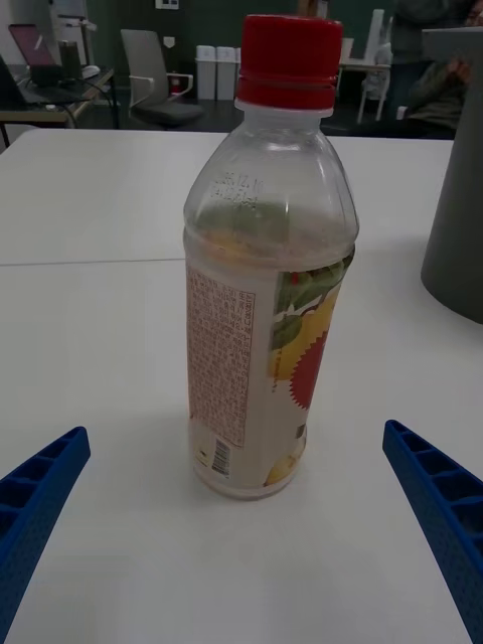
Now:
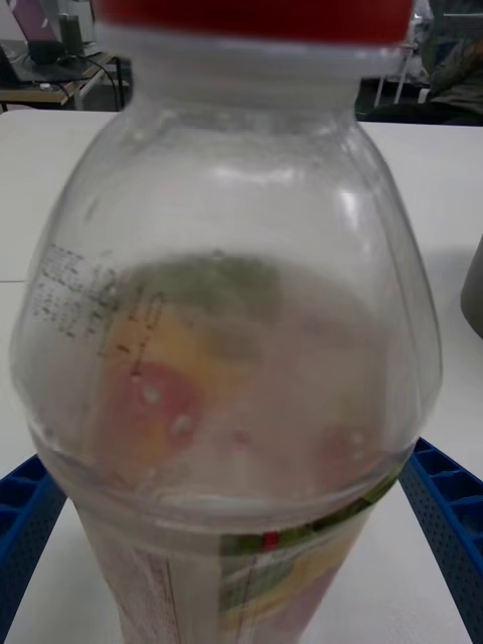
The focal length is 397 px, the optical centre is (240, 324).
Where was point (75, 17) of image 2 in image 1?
[74, 43]
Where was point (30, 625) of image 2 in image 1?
[129, 461]
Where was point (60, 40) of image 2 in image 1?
[60, 64]
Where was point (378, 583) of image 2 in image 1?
[355, 439]
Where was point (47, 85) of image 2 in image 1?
[52, 106]
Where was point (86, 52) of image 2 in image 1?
[83, 75]
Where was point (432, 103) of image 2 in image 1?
[409, 119]
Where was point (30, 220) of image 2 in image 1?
[70, 220]
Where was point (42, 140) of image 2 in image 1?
[65, 155]
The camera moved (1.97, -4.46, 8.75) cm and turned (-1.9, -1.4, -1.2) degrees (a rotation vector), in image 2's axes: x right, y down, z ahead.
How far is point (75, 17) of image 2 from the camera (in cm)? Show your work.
In image 1: (74, 43)
Lens distortion: small
Without the rotation = (74, 43) rotated by (1.9, 1.4, 1.2) degrees = (87, 22)
Parallax in x = 87 - 75 = 12 px
Pixels from centre = 87 - 240 = -153 px
Depth = (focal length * move right - pixels from centre * move ahead) / parallax = (397 * 1.97 - (-153) * 8.75) / 12 = (782.09 - (-1338.75)) / 12 = 2120.84 / 12 = 176.7 cm
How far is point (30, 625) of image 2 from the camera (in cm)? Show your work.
In image 1: (129, 461)
Lens distortion: small
Without the rotation = (129, 461) rotated by (1.9, 1.4, 1.2) degrees = (138, 443)
Parallax in y = 443 - 625 = -182 px
Pixels from centre = 443 - 324 = 119 px
Depth = (focal length * move down - pixels from centre * move ahead) / parallax = (397 * (-4.46) - 119 * 8.75) / (-182) = (-1770.62 - 1041.25) / (-182) = -2811.87 / (-182) = 15.4 cm
